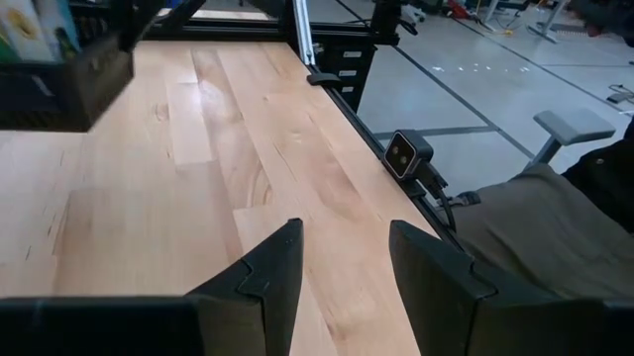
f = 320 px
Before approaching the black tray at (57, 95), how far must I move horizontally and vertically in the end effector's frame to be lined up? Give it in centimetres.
16.5 cm left, 3.9 cm up.
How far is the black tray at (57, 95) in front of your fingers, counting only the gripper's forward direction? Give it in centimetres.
Approximately 9.6 cm.
